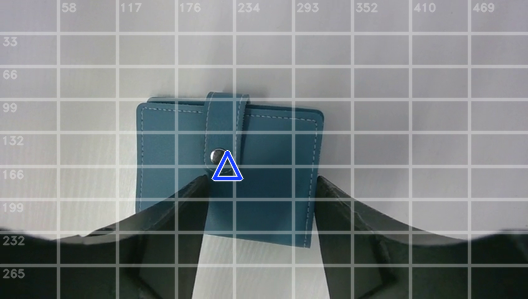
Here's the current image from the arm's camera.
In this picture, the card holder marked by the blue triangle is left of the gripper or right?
left
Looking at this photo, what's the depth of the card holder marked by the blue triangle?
14.1 cm
